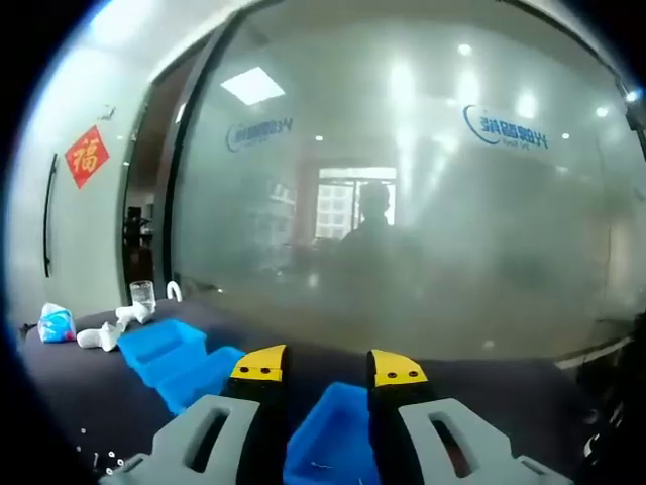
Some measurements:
the spot at (165, 239) range from camera ... 24.5 inches
farther target (the spot at (244, 246), the spot at (177, 282)) ... the spot at (177, 282)
extra camera distance the spot at (214, 129) compared to the spot at (321, 336) ... 3.1 inches
distance camera to the spot at (277, 253) ... 19.6 inches
3D dist the spot at (277, 253) to the spot at (244, 246) ... 4.2 inches
the spot at (292, 186) distance to camera ... 18.5 inches
distance the spot at (177, 282) to the spot at (214, 129) ... 23.0 inches
